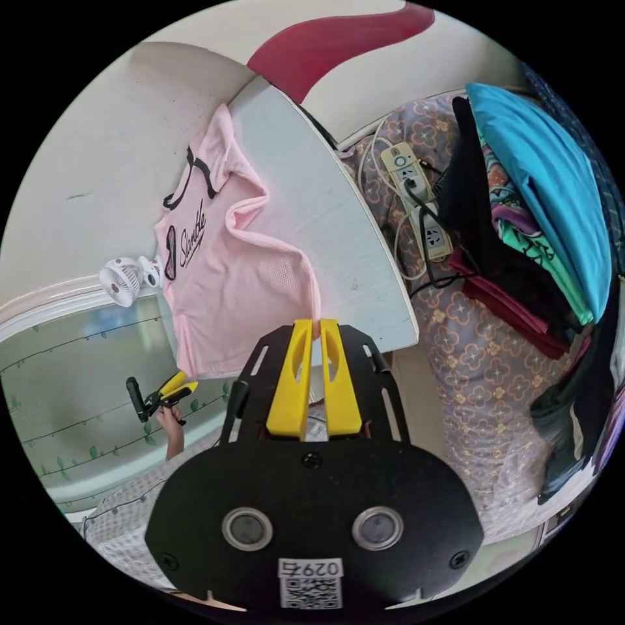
Estimate the camera's range to the power strip at pixel x=439, y=246. (Unit: meters)

about 0.243 meters

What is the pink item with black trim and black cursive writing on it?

Shirt

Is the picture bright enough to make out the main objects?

Yes, the scene is well lit and the main objects are clear.

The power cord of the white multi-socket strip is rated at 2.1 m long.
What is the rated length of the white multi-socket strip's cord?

2.1 m

How far are the power strip at pixel x=439, y=246 and the spot at pixel x=256, y=166 from each other in meters?

about 0.297 meters

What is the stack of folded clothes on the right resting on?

A flower-patterned fabric cover

